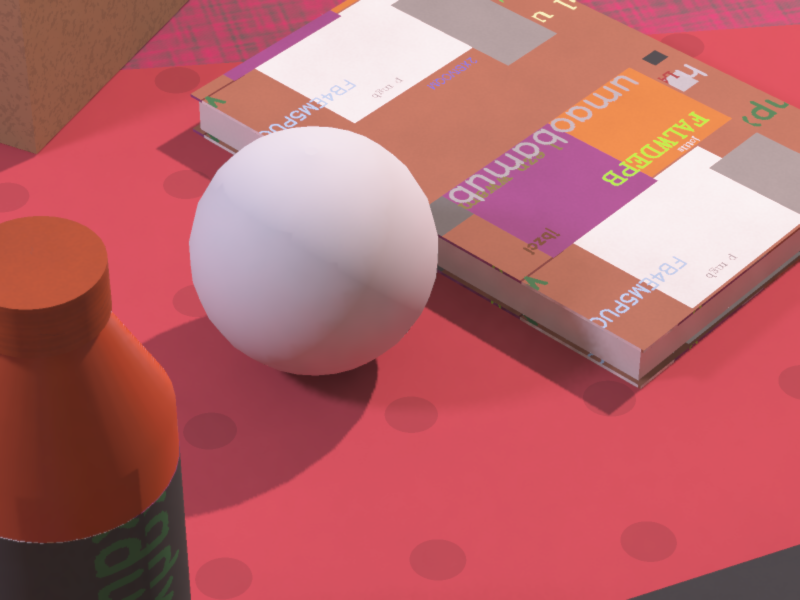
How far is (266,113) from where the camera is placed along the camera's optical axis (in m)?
0.75

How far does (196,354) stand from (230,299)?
45mm

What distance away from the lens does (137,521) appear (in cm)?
53.2

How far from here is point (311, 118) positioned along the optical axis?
2.463 feet

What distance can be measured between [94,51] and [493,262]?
0.513 feet

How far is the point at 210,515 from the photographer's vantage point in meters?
0.64

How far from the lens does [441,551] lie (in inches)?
24.94

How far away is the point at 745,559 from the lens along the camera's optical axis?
63.2cm

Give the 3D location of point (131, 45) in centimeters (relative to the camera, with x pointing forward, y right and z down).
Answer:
(79.5, -8.5, -8.1)

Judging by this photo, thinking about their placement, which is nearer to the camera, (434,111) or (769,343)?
(769,343)

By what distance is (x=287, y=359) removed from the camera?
656 millimetres

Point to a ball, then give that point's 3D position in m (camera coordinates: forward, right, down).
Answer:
(313,250), at (0.639, -0.022, -0.013)

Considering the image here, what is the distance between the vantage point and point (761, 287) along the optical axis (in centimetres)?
71.1

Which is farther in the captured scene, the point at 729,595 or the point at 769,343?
the point at 769,343

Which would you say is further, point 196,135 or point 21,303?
point 196,135

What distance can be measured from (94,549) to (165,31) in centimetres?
31.5

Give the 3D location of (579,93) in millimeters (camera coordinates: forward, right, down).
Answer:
(761, 55, -63)

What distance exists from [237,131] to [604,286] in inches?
5.20
